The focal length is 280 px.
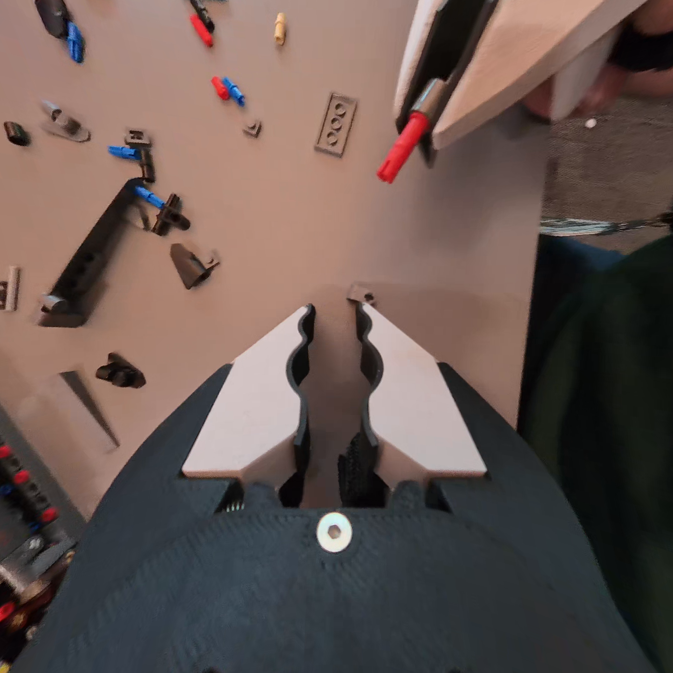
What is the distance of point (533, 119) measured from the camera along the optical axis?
0.160 m

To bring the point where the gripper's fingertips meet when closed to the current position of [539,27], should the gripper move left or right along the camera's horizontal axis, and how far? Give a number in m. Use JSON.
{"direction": "right", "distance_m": 0.042}

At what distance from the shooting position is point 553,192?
0.897 m

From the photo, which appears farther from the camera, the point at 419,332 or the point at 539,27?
the point at 419,332

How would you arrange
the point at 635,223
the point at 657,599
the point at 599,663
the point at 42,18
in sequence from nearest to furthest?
the point at 599,663, the point at 657,599, the point at 42,18, the point at 635,223

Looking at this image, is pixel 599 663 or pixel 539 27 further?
pixel 539 27

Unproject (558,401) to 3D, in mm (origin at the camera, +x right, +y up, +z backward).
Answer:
(134, -39, -170)

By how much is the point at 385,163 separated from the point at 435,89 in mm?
19

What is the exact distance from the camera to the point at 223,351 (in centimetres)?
15.7

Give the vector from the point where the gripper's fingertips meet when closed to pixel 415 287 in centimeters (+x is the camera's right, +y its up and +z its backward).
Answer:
(4.5, 1.2, -0.8)

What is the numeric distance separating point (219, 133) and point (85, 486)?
0.683ft

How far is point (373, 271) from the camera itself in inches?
6.27

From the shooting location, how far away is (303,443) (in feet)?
0.241

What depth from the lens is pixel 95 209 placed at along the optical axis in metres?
0.154

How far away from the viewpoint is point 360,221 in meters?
0.159

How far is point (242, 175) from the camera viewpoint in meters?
0.156

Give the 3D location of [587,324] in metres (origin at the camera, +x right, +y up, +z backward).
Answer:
(0.155, 0.007, -0.174)

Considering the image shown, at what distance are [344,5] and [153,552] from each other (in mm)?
249

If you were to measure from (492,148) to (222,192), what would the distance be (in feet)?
0.504

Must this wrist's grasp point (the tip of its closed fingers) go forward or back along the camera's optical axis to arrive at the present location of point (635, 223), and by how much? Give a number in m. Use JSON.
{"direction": "forward", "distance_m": 0.067}

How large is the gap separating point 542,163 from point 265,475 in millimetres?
210

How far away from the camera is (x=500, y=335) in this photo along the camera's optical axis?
0.161 metres

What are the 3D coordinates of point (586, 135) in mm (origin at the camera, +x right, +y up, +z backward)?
(797, 639, -898)

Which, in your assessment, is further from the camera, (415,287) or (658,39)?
(415,287)

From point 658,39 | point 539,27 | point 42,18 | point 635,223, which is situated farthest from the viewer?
point 635,223

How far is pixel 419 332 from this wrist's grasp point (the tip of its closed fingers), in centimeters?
5.0

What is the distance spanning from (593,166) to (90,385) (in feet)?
4.385
